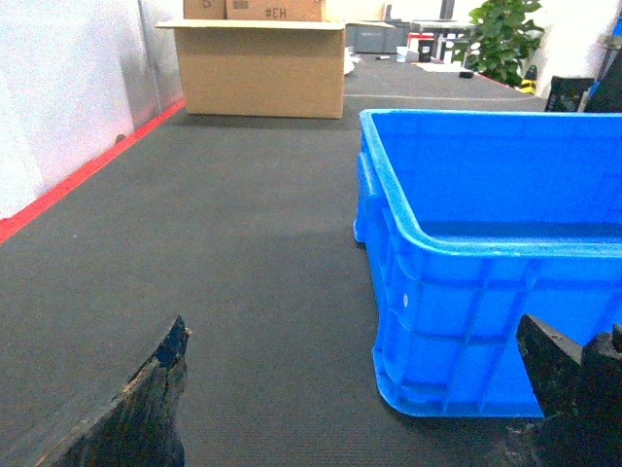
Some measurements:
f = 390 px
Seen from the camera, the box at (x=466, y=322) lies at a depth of 26.1 cm.
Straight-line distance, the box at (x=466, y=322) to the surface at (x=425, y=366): 5.3 cm.
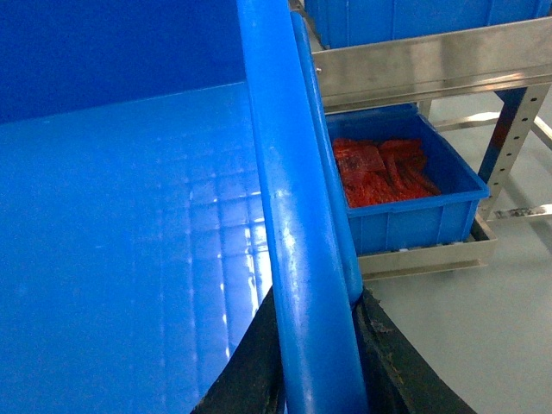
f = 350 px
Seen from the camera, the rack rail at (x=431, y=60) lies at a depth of 53.5 cm.
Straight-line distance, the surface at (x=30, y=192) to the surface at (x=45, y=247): 5.0 cm.
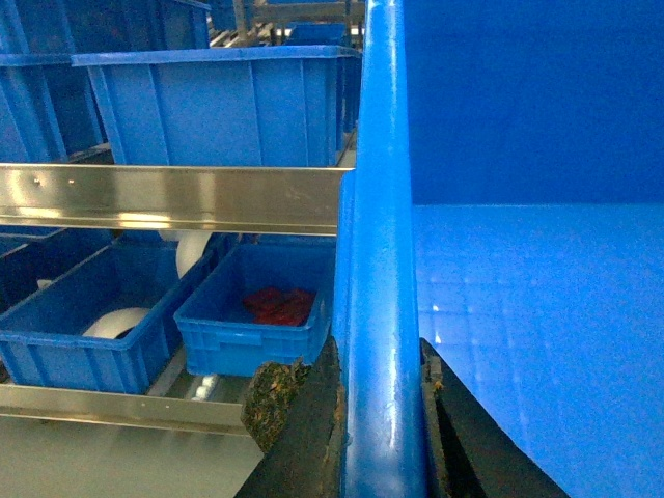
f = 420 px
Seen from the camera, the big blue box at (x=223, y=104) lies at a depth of 54.8 cm.
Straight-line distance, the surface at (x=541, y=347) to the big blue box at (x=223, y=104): 47.9 cm.
